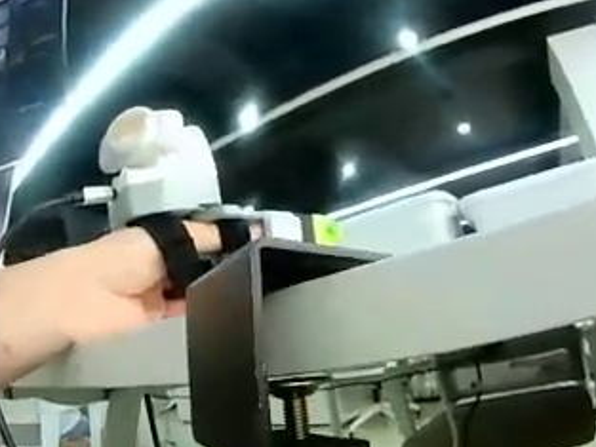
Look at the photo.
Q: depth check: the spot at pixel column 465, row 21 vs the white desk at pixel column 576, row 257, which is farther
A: The spot at pixel column 465, row 21 lies farther out.
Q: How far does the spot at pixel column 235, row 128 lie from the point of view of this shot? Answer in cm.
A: 397.3 cm, roughly.
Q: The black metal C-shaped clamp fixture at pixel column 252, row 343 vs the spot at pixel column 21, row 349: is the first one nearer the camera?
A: Yes.
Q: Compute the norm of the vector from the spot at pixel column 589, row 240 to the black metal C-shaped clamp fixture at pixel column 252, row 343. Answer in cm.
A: Close to 7.7 cm.
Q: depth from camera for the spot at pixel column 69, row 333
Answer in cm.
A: I'd say 18.6 cm.
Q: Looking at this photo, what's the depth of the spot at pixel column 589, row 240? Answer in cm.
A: Depth: 6.8 cm.
